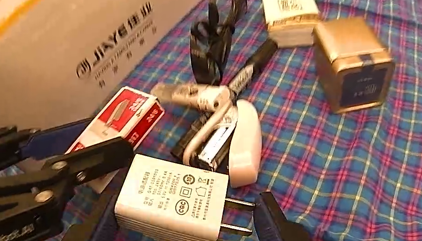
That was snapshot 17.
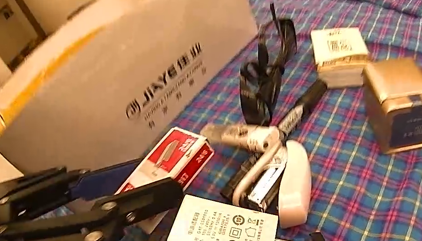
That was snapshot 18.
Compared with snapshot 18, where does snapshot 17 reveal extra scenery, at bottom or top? Bottom
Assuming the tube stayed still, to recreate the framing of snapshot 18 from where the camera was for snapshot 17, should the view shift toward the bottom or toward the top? Toward the top
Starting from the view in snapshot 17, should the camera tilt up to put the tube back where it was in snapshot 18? Yes
